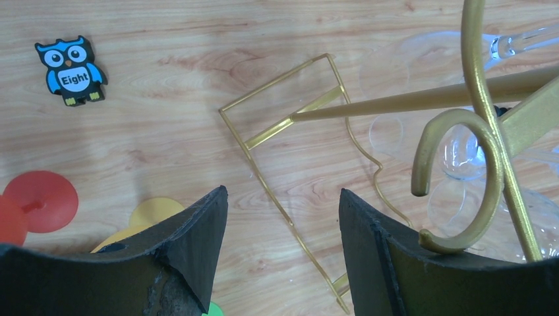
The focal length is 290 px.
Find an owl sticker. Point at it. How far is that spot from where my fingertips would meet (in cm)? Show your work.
Where the fingertips would meet: pixel (282, 194), depth ≈ 14.9 cm
Owl sticker: pixel (76, 78), depth ≈ 31.2 cm
Ahead = object depth - fingertip depth = 31.2 - 14.9 = 16.3 cm
Right of the fingertips ≈ -22.9 cm
Down from the fingertips ≈ -10.8 cm
Distance = sqrt(ahead^2 + right^2 + down^2) = sqrt(16.3^2 + (-22.9)^2 + (-10.8)^2) = 30.1 cm
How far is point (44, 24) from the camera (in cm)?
31.3
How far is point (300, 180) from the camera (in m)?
0.42
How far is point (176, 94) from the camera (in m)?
0.36
